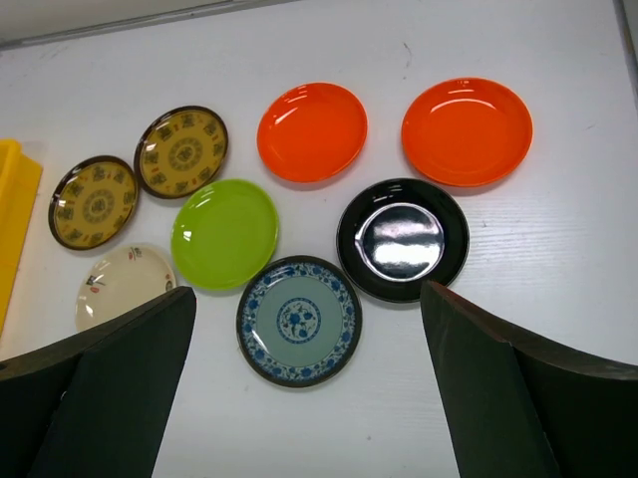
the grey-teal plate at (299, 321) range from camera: 46.6 cm
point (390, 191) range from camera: 48.0 cm
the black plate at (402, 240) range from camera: 46.8 cm
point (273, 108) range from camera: 55.2 cm
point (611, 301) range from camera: 40.4 cm
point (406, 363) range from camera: 43.0 cm
